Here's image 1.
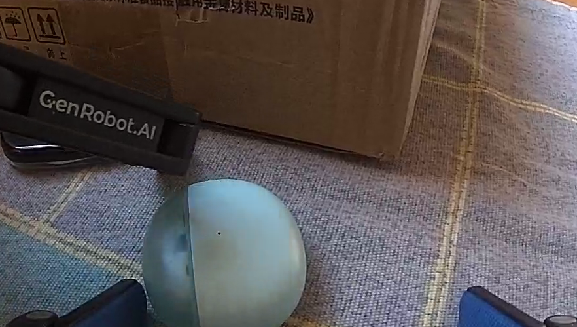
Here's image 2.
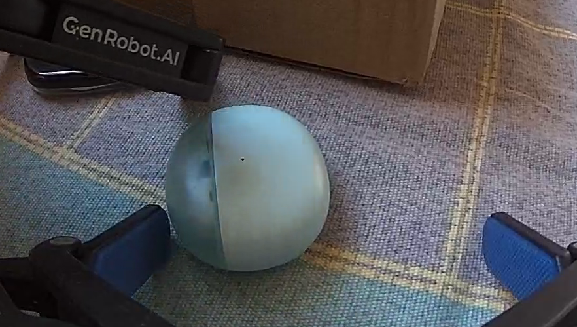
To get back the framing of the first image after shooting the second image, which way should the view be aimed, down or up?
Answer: Up.
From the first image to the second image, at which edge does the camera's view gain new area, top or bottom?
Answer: Bottom.
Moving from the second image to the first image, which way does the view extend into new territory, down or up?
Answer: Up.
